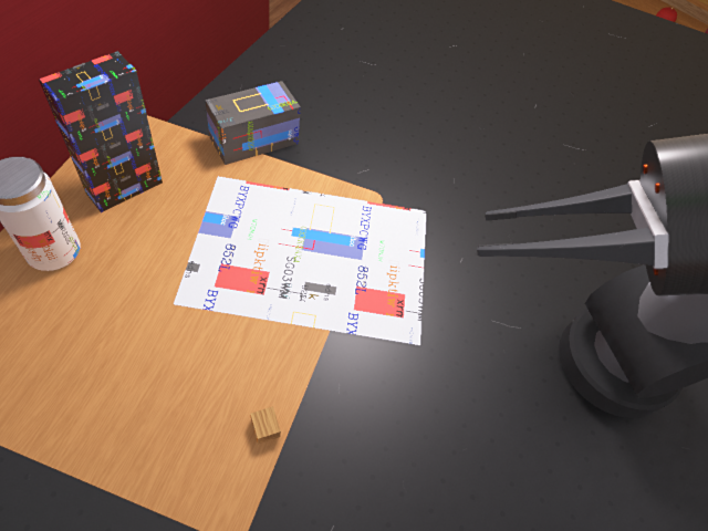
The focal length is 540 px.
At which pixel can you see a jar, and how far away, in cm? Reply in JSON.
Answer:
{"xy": [31, 212], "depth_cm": 55.0}

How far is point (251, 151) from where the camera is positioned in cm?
77.1

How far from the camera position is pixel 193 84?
1.393m

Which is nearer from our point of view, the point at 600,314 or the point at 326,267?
the point at 600,314

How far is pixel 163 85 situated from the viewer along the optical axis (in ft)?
4.203

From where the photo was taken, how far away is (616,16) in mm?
1134

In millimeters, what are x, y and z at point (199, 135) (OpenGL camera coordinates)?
(-230, 193, -793)

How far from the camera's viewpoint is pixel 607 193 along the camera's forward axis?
327 mm

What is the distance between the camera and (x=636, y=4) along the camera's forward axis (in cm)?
188.1

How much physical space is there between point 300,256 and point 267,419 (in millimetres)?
223

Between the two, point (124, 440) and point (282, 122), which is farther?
point (282, 122)

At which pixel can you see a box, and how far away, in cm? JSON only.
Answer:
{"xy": [253, 122], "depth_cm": 73.0}

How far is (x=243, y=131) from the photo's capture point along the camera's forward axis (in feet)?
2.406

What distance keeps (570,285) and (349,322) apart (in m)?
0.304

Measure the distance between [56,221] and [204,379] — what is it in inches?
9.44

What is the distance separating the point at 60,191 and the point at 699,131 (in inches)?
40.15

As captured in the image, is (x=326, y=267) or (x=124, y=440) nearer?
(x=124, y=440)

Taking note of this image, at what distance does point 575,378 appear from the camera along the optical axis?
632 mm

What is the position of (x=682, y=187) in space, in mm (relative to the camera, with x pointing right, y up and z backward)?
(150, 36, -254)
